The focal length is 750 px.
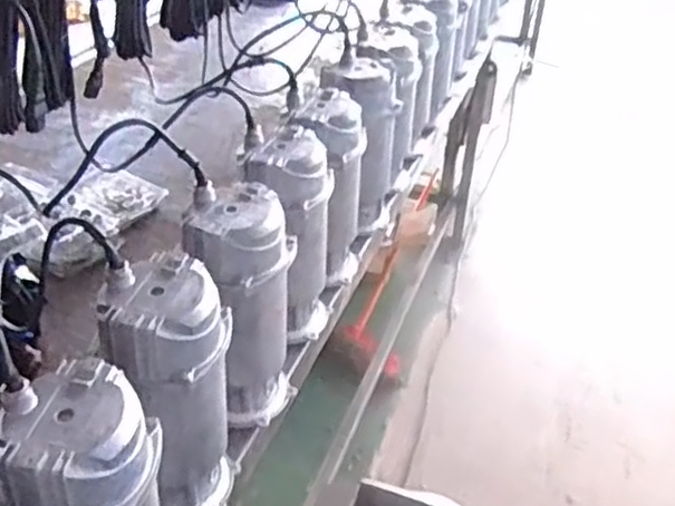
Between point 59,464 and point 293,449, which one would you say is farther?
point 293,449

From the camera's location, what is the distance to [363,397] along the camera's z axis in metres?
1.976

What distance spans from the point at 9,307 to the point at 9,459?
60.2 centimetres

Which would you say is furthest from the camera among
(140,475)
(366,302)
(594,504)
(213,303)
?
(366,302)

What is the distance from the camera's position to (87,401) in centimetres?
61.2

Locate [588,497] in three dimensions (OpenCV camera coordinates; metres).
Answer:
(0.591, 0.587, 1.941)

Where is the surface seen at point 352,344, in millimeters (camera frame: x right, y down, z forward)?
(30, 270, 2288)

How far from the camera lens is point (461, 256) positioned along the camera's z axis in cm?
283.1

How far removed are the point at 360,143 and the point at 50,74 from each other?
0.460m

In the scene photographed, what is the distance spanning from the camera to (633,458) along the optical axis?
82.07 inches

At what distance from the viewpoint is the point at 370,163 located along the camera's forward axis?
50.97 inches

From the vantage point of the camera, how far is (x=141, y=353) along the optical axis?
69.1 centimetres

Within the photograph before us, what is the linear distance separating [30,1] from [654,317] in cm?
238.4

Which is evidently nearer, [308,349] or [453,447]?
[308,349]

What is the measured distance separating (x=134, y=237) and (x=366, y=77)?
516 mm

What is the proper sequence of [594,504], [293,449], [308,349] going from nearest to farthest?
[308,349] < [594,504] < [293,449]

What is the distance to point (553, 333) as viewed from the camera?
2.595 meters

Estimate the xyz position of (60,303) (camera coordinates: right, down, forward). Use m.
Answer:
(-0.448, 0.080, 1.171)

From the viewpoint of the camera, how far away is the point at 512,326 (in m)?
2.593

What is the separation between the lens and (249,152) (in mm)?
990

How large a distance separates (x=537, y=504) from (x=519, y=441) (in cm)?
20.3

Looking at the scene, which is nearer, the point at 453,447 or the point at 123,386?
the point at 123,386

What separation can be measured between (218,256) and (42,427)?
29.2 cm
